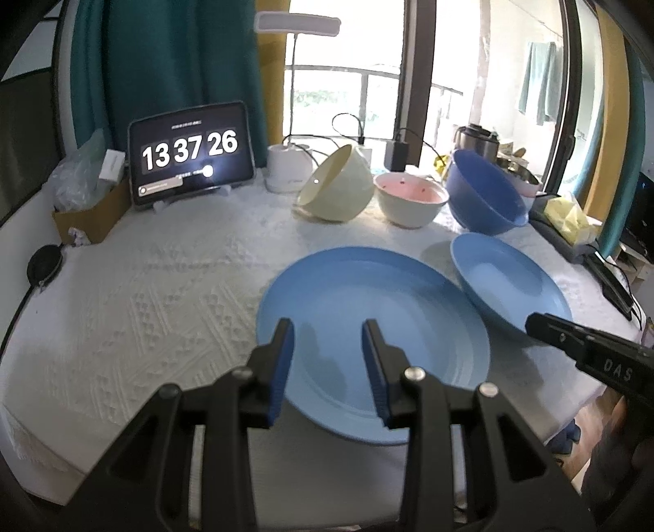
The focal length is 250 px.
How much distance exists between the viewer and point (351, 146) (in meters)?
0.33

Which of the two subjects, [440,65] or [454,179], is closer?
[454,179]

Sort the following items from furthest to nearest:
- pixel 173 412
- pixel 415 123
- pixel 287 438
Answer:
pixel 415 123 → pixel 287 438 → pixel 173 412

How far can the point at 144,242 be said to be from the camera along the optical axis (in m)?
0.30

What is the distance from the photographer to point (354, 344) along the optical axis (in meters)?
0.19

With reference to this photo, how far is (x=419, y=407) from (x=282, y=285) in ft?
0.54

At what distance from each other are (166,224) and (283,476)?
0.37 metres

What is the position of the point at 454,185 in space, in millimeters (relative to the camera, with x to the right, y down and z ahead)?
(190, -116, 322)

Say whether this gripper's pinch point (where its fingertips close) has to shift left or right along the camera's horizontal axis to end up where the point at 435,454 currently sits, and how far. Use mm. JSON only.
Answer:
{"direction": "right", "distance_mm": 27}

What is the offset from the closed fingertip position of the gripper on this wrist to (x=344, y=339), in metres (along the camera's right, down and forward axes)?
(0.016, 0.026, 0.067)

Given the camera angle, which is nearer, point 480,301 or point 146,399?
point 146,399

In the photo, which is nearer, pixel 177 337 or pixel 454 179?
pixel 177 337

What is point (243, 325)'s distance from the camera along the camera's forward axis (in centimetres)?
21.4

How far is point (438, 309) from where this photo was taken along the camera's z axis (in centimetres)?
22.1

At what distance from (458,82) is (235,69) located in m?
2.36

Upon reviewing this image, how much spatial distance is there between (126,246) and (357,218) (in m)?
0.36

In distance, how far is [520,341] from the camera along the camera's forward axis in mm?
175

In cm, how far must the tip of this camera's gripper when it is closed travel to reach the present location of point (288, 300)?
8.4

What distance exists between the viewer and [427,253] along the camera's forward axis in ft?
1.04

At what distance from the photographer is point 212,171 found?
0.41 m

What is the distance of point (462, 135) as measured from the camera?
374 millimetres

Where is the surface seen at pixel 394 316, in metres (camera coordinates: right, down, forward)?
(0.063, 0.048, 0.220)

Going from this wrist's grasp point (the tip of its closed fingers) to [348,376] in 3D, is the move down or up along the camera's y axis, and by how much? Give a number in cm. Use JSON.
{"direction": "down", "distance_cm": 4.7}

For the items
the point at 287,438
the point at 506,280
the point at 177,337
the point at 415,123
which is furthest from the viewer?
the point at 415,123

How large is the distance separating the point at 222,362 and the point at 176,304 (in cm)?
8.9

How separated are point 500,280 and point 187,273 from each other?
38.5 cm

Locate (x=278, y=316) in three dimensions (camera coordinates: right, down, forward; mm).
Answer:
(-37, 41, 193)
